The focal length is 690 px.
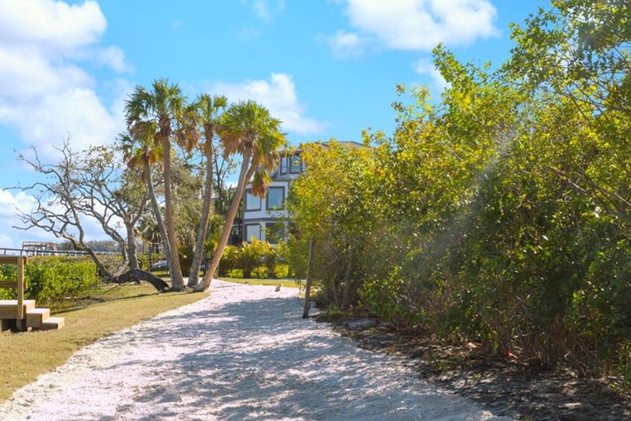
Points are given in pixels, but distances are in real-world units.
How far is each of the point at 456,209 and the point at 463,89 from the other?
1.46 meters

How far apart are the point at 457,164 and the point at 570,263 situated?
6.68ft

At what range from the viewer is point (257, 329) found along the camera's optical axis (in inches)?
489

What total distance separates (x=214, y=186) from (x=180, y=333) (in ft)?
107

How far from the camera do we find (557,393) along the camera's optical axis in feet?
21.7

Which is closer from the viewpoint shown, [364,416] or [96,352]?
[364,416]

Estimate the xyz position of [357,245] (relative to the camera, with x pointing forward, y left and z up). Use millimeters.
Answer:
(13346, -781, -687)

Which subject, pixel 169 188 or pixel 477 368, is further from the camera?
pixel 169 188

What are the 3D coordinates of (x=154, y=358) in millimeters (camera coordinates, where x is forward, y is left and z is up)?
(9159, 2193, -2024)

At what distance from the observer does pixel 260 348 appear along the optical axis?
10.1 meters

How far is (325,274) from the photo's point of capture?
629 inches

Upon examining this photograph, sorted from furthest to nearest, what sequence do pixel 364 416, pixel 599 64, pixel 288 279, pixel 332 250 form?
pixel 288 279, pixel 332 250, pixel 364 416, pixel 599 64

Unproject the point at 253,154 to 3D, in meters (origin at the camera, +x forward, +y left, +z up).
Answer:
(24.91, 2.27, 2.01)

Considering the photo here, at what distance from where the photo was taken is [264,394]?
7.21 meters

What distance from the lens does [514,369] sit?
778 cm

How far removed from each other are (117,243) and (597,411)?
87.1 ft

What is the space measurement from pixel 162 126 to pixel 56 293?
23.7 ft

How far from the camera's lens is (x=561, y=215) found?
6.47m

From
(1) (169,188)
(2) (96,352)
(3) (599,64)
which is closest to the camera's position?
(3) (599,64)

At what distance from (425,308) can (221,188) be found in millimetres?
35085

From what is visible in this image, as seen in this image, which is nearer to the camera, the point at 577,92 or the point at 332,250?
the point at 577,92

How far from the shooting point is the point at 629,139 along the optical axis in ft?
17.5

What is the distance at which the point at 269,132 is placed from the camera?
24.7 meters
